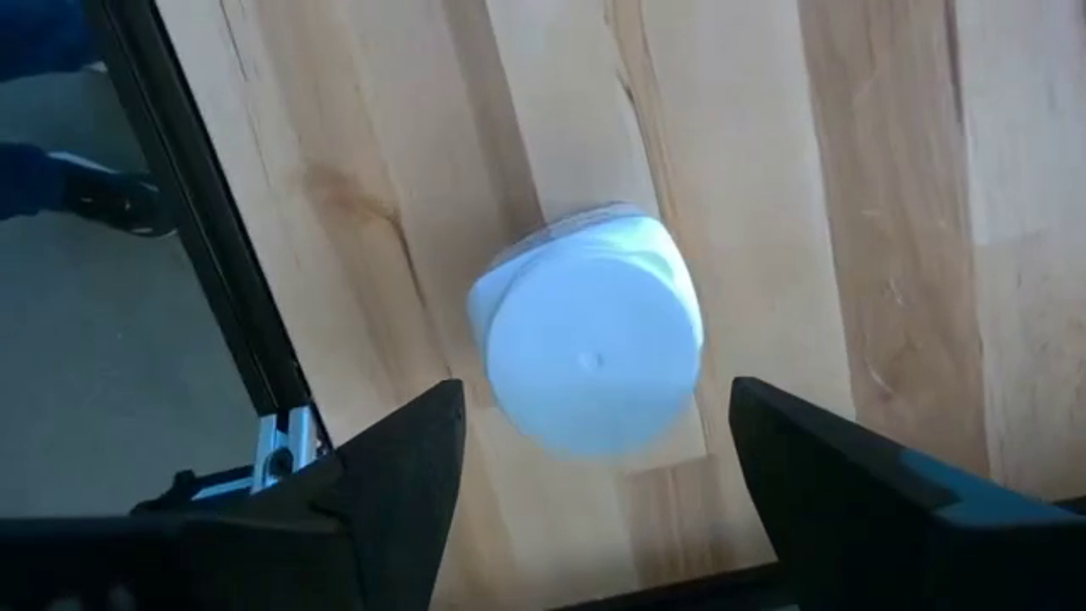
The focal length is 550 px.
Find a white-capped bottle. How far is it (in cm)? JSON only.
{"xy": [589, 350], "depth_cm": 9.9}
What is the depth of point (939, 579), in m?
0.056
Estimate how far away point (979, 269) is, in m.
0.179
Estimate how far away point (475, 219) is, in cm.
17.8
